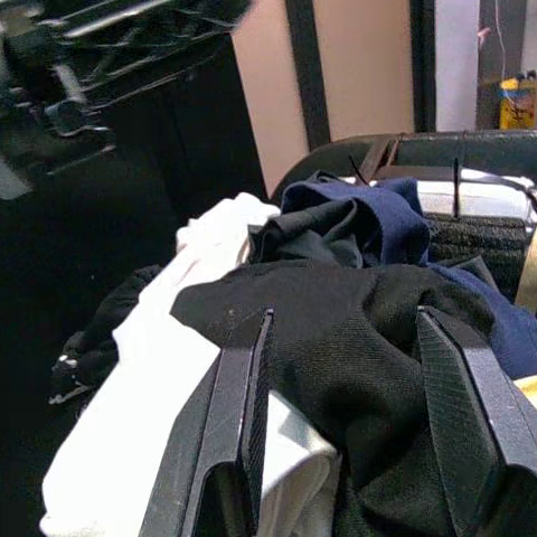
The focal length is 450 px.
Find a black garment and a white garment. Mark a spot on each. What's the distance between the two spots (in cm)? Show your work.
Black garment: pixel (87, 360), depth ≈ 28.7 cm
White garment: pixel (165, 349), depth ≈ 18.5 cm
Gap in the image plane ≈ 8.4 cm
Depth gap = 28.7 − 18.5 = 10.2 cm
Total distance = √(gap in the image plane² + depth gap²) = √(8.4² + 10.2²) = 13.2 cm
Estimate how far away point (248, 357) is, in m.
0.084
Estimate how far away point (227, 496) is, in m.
0.066
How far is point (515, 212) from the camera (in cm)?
36.3
